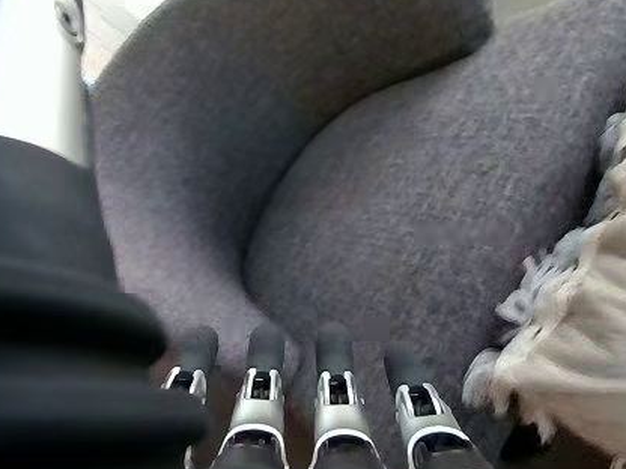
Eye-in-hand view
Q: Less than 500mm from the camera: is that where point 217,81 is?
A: no
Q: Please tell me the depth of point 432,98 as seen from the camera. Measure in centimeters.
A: 71.2cm
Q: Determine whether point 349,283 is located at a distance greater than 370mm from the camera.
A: yes
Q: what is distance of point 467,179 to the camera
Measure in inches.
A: 22.3in
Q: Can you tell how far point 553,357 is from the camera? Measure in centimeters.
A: 43.0cm
